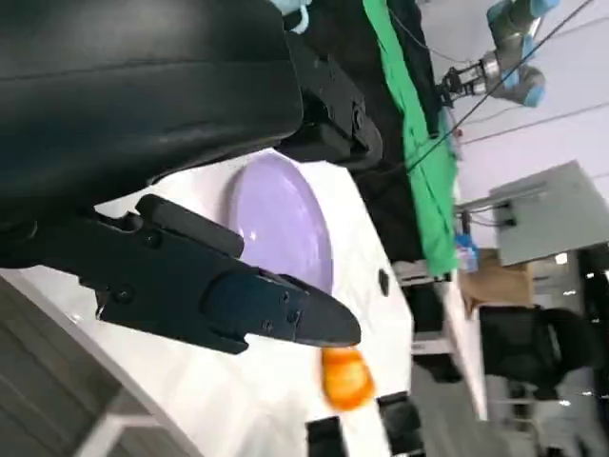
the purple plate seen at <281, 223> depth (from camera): 0.45 m
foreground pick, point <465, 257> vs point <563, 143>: point <465, 257>
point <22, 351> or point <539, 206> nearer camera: point <22, 351>
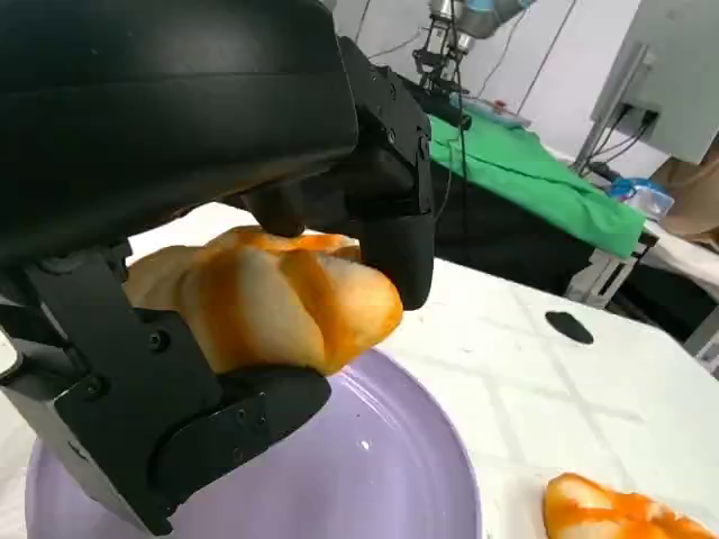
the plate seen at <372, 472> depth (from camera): 0.24 m
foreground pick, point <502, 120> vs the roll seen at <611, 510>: the roll seen at <611, 510>
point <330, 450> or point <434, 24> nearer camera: point <330, 450>
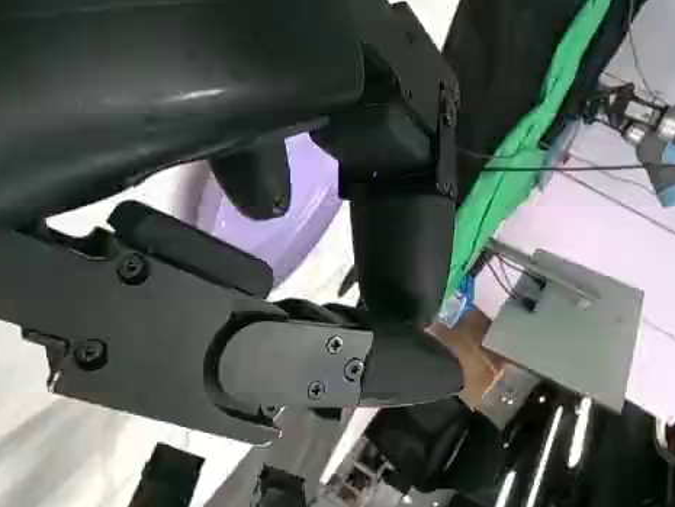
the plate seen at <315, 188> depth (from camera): 0.47 m
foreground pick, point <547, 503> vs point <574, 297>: point <574, 297>
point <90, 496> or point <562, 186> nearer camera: point <90, 496>
